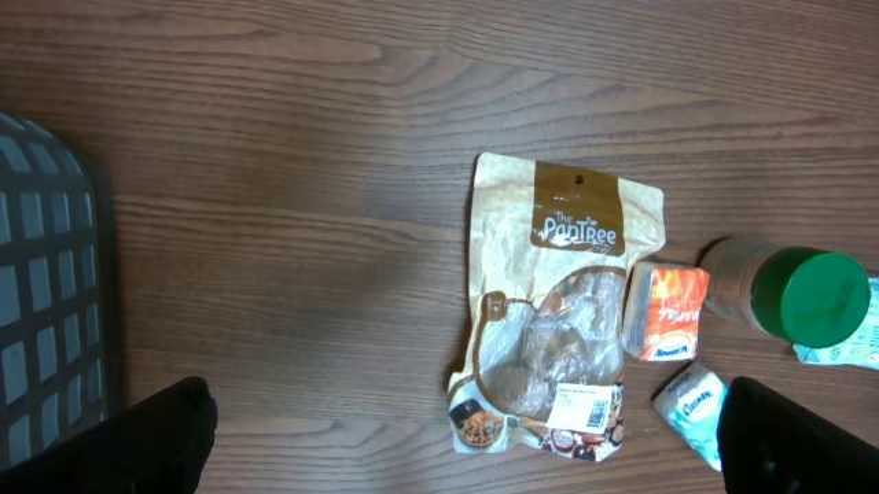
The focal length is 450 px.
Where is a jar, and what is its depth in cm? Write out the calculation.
Pixel: (791, 290)
Edges: (774, 335), (792, 248)
Apparent size = √((792 − 774)² + (335 − 248)²) = 89 px
Real size ≈ 6.1 cm
Distance = focal length × real size / apparent size = 450 × 6.1 / 89 = 30.8 cm
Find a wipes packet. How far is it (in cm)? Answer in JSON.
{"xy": [688, 404], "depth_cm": 35.6}
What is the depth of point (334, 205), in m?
0.33
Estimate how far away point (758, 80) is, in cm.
35.1
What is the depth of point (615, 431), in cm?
35.0
